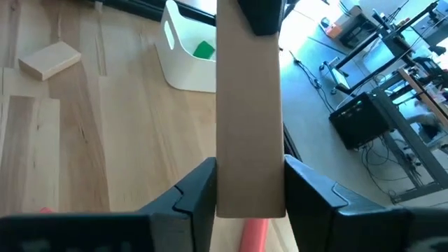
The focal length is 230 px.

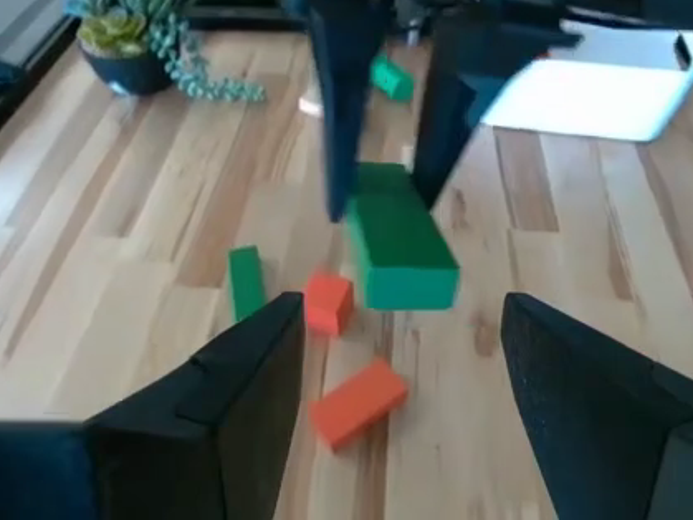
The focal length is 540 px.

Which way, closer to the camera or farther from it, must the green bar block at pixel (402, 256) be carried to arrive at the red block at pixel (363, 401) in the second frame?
farther
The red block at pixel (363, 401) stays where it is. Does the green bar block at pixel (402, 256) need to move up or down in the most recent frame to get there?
down
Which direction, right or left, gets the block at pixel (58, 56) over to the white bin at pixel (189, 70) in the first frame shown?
right
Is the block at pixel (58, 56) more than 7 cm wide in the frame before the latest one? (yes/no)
no
